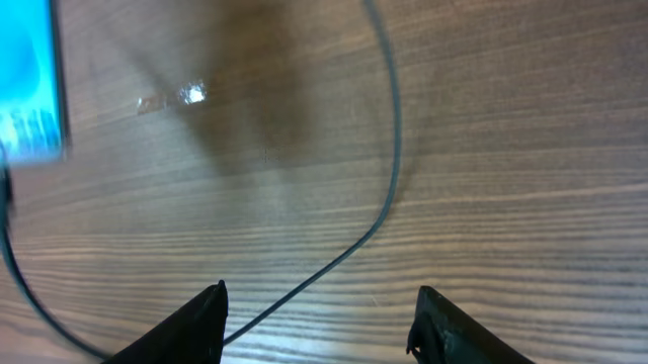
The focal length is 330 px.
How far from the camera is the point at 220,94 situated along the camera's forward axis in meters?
0.29

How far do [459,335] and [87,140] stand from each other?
42.6 centimetres

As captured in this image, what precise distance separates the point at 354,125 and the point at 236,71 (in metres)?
0.12

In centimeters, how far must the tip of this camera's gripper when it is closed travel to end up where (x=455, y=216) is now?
15.9

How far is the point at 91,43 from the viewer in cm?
36.1

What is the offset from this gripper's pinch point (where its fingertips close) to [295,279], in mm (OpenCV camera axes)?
(-21, 47, 177)

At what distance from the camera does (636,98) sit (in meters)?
0.19

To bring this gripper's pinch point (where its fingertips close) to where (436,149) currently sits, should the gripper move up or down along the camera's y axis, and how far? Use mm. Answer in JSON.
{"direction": "up", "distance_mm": 57}

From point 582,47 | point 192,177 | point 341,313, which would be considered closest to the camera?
point 582,47

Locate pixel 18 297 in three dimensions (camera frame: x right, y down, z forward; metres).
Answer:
(-0.396, 0.153, 0.427)

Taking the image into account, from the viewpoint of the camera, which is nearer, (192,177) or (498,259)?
(498,259)

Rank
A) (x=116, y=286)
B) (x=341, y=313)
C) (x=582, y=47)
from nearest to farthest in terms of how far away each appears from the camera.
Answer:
(x=582, y=47) < (x=341, y=313) < (x=116, y=286)

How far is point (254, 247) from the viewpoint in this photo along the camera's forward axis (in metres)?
0.29

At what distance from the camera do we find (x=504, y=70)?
0.21 meters

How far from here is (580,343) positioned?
0.20 m

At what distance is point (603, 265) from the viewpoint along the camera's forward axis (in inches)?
7.62

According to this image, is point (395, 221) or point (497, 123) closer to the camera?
point (497, 123)

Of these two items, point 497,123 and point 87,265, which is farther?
point 87,265

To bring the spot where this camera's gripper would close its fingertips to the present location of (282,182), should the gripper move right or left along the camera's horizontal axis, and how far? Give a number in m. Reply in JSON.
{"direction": "left", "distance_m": 0.031}

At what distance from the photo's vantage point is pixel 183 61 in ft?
1.02

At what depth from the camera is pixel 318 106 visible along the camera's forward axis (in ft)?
0.85

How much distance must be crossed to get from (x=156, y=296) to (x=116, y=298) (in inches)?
2.41

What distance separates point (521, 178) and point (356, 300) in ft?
0.47

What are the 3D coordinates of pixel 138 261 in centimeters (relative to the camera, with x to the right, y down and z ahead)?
(-19.1, 8.4, 34.1)

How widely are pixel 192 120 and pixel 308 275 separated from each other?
0.584ft

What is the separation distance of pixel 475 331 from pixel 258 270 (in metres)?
0.24

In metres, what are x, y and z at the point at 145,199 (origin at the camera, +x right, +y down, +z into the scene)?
(-0.180, 0.019, 0.335)
